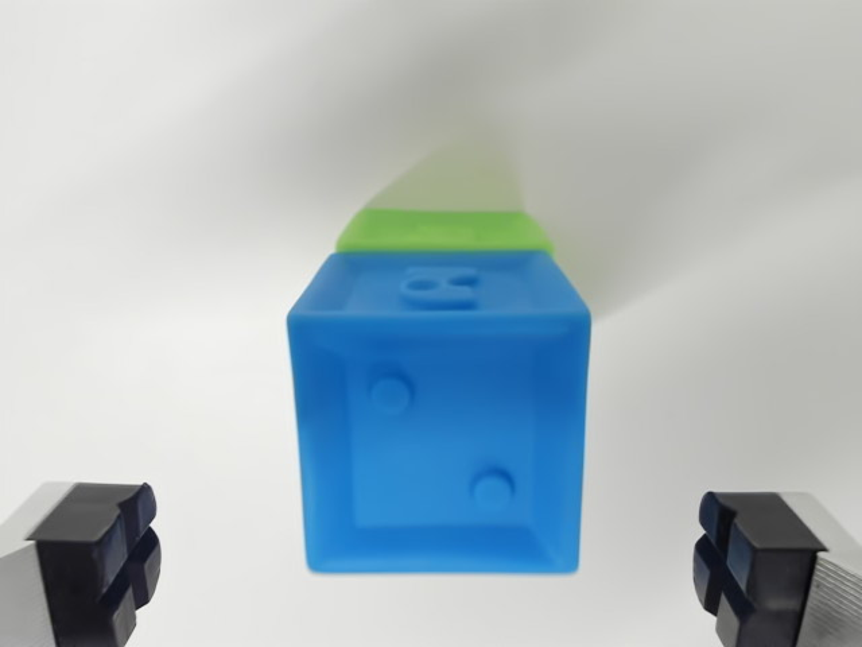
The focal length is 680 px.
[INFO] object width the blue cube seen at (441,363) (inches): 2.0
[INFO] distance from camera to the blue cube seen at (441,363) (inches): 4.9
